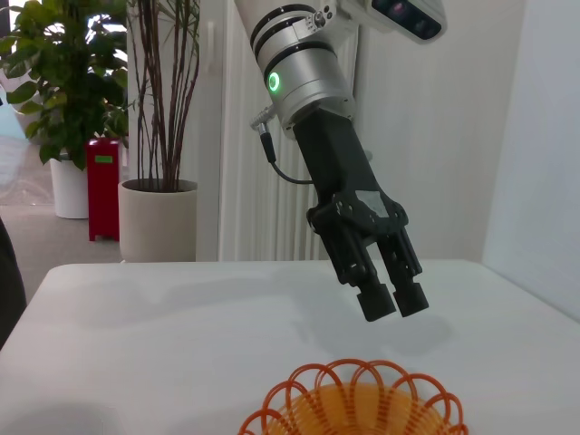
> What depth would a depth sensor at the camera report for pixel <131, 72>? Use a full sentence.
The camera depth at pixel <131, 72> is 272.2 cm.
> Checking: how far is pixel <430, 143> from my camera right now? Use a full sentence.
The z-distance from the camera to pixel <430, 143> is 121.4 cm.
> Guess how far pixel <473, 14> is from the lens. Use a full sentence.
Seen from the camera, pixel <473, 14> lies at a depth of 106.0 cm.
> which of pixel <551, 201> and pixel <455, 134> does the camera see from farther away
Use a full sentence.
Of pixel <551, 201> and pixel <455, 134>, the one farther from the camera is pixel <455, 134>.
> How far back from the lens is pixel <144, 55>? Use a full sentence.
The camera's distance to pixel <144, 55> comes out to 238.9 cm.
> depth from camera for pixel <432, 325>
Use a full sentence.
Measured from the camera, pixel <432, 325> is 57.8 cm away.
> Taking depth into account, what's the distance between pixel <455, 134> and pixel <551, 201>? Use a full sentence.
The distance of pixel <455, 134> from pixel <551, 201> is about 46.1 cm.
